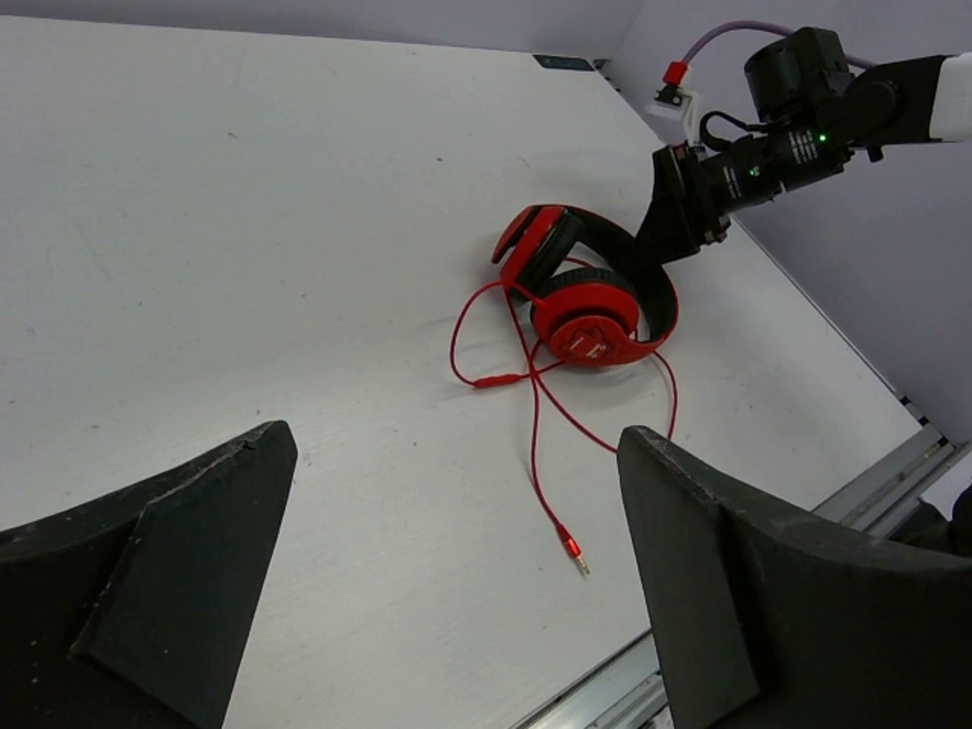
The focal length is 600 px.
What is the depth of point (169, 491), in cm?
9.9
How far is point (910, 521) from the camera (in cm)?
56.7
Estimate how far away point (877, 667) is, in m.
0.057
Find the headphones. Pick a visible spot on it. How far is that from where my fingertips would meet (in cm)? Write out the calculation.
Where the fingertips would meet: at (453, 437), depth ≈ 14.9 cm
Headphones: at (585, 322), depth ≈ 46.7 cm
Forward = object depth - fingertip depth = 46.7 - 14.9 = 31.8 cm
Right of the fingertips ≈ 9.2 cm
Down from the fingertips ≈ -5.4 cm
Straight-line distance = √(forward² + right² + down²) = √(31.8² + 9.2² + (-5.4)²) = 33.5 cm
